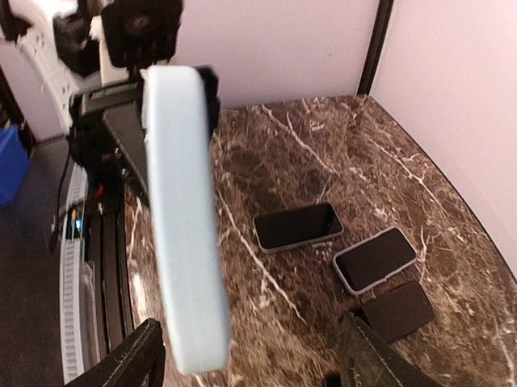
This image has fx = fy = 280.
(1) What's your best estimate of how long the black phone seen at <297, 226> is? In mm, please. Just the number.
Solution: 145
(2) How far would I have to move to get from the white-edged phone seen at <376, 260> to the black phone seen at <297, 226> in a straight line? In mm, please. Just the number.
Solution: 143
